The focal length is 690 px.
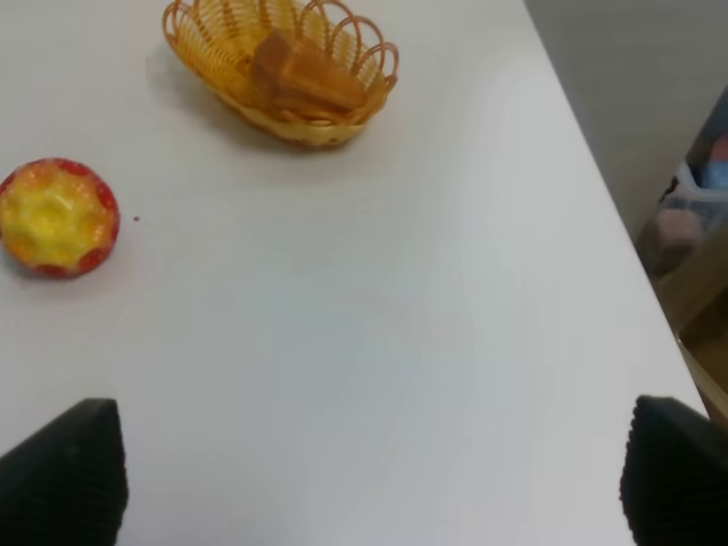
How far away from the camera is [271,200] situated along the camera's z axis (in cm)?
48.1

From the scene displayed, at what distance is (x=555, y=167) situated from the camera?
0.519m

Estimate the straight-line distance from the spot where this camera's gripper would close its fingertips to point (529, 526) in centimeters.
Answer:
27.0

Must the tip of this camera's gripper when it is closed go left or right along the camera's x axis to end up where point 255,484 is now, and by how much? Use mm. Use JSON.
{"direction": "left", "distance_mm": 60}

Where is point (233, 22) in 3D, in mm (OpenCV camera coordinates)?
(-100, -189, 525)

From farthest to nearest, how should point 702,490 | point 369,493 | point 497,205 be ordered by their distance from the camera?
point 497,205
point 369,493
point 702,490

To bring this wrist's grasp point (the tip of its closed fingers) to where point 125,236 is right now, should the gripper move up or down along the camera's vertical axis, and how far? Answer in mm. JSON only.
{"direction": "up", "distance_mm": 55}

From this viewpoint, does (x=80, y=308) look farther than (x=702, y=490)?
Yes

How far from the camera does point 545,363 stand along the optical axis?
41.7cm

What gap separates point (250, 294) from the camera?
1.417 ft

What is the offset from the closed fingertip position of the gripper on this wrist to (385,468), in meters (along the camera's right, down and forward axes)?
(0.007, 0.074, 0.251)

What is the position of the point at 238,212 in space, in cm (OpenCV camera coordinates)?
(-8.7, -4.2, 47.3)

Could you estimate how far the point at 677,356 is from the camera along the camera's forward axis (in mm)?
424

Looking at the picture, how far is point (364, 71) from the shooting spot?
521mm

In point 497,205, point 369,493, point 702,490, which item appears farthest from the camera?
point 497,205

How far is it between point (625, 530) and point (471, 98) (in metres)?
0.346

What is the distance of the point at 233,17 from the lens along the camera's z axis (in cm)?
52.4

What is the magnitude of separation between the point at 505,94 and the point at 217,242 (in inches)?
10.63

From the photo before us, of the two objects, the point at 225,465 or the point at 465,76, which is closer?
the point at 225,465

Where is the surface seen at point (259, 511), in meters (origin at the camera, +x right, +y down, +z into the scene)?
(-0.054, 0.120, 0.352)

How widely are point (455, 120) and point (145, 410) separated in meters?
0.320

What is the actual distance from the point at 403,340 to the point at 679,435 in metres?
0.317

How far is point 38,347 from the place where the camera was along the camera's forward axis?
40.1 cm

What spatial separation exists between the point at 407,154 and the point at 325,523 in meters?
0.280

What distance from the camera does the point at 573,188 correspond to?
0.507 m

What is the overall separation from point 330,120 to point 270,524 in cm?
27.2

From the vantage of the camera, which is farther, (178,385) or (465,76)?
(465,76)
